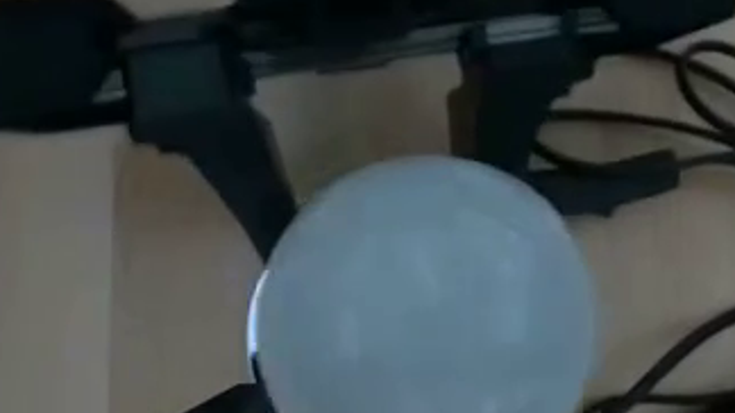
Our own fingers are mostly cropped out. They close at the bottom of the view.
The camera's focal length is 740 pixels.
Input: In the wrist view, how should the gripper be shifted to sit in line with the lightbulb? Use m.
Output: left 0.014 and up 0.008
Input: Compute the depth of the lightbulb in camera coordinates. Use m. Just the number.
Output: 0.116
